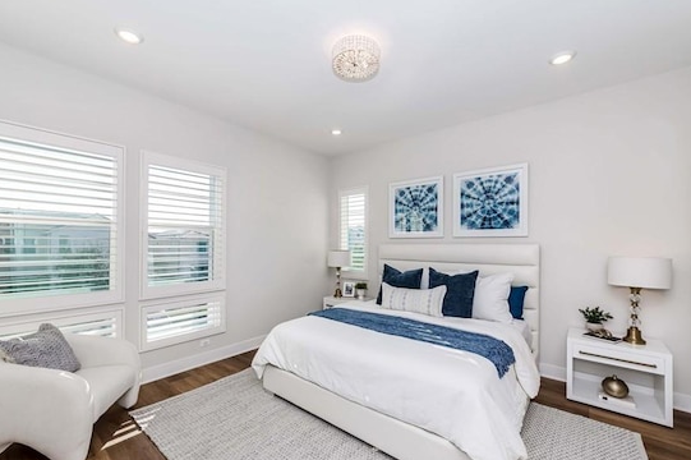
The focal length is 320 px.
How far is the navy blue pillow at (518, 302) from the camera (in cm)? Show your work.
Opposite edges: (520, 285), (514, 319)
True size ≈ 33.5 cm
Apparent size = √((520 - 514)² + (319 - 285)²) = 35 px
Depth = focal length · true size / apparent size = 320 · 33.5 / 35 = 306.3 cm
